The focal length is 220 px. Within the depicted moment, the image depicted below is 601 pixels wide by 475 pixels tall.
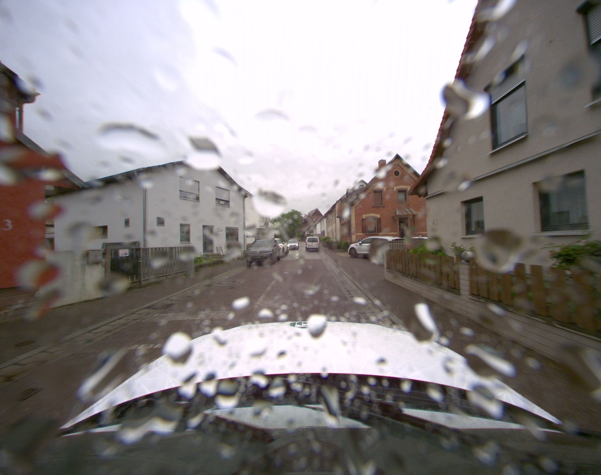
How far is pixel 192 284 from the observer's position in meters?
8.38

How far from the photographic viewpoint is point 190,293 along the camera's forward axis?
277 inches

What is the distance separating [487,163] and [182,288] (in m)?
9.46

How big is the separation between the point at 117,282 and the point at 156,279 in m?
1.67

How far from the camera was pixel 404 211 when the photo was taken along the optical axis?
23.1 metres

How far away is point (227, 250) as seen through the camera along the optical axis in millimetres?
18534

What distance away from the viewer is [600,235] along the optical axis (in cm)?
335

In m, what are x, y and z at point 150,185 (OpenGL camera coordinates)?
(-8.93, 2.91, -13.00)

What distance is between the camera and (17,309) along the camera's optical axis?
185 inches

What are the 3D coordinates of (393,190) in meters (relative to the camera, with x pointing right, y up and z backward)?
(9.28, 4.75, -23.57)

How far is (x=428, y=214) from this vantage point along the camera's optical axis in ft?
26.0

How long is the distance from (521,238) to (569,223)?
81 cm

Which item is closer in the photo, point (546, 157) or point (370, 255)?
point (546, 157)

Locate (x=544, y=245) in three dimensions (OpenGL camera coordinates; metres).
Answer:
(4.39, -0.17, -4.12)

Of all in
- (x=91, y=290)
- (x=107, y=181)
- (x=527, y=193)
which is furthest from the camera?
(x=107, y=181)

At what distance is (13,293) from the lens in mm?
4664

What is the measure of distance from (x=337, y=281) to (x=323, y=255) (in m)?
13.0

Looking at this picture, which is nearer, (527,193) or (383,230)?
(527,193)

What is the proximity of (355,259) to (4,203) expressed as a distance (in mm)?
14749

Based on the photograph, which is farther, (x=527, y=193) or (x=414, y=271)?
(x=414, y=271)

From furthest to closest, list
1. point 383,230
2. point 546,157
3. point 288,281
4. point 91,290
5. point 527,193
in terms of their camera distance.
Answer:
point 383,230 > point 288,281 > point 91,290 > point 527,193 > point 546,157

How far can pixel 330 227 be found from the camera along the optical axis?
46.2m

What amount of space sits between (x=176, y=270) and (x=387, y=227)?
66.3 feet
